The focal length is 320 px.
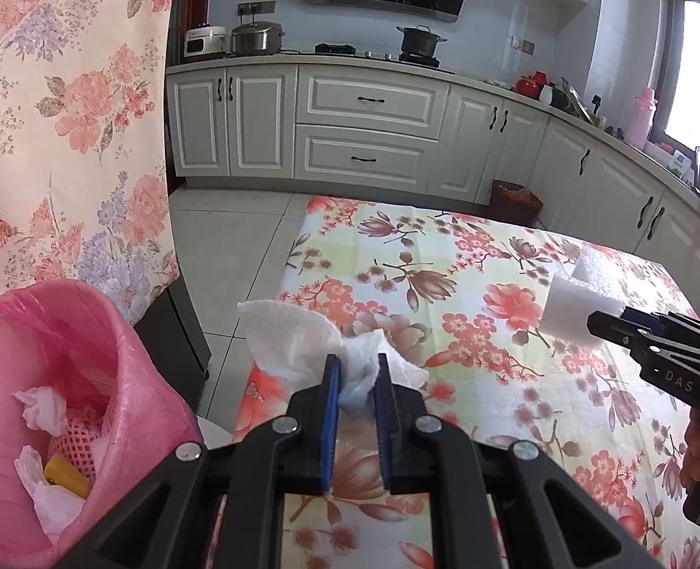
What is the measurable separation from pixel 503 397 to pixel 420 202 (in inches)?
63.63

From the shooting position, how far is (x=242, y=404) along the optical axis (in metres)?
0.22

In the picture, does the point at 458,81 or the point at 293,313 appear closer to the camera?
the point at 293,313

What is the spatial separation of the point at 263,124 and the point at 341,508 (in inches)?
65.79

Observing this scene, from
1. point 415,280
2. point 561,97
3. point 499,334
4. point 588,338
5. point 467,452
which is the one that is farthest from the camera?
point 561,97

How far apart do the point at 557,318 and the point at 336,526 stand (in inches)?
8.64

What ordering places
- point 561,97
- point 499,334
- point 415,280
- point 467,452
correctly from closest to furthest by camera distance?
point 467,452 → point 499,334 → point 415,280 → point 561,97

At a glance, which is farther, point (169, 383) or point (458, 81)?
point (458, 81)

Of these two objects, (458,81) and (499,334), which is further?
(458,81)

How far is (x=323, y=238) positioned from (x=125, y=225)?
12.97 inches

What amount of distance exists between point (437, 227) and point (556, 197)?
1294 millimetres

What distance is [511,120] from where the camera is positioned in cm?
133.1

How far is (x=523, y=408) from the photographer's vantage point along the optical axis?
0.739 ft

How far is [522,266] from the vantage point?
14.88 inches

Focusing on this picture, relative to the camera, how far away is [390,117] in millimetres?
1402

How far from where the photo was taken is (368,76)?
126.9 centimetres

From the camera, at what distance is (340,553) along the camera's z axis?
14.3 centimetres

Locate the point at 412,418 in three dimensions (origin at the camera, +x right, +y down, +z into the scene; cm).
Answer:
(1.7, 3.7, 8.0)

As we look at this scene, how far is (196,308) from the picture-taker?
106.9 cm

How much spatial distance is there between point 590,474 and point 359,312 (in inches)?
10.50

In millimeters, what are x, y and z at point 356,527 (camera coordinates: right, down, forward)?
(3, 154, 157)

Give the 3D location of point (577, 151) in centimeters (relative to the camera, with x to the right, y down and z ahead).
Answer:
(104.1, -61.5, 108.1)

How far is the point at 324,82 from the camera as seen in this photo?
1302 millimetres
